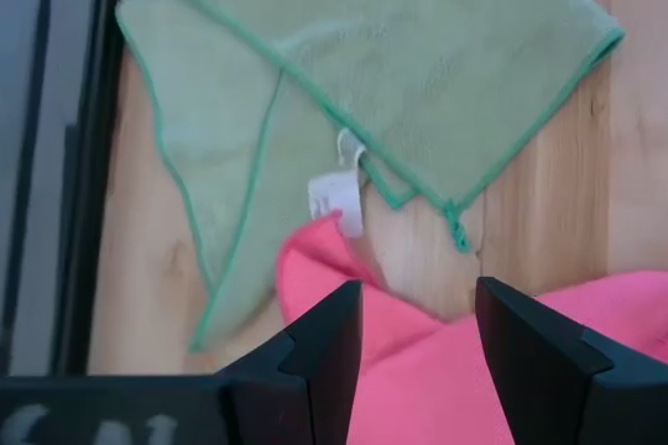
1. Does the end effector need a leftward or rightward shift to align with the white tag? Tell me briefly.
It's left for the white tag.
2. In the direction the fingers point, how far is the white tag ahead of the jaws in metres? Tell me briefly.
About 0.177 meters along the axis.
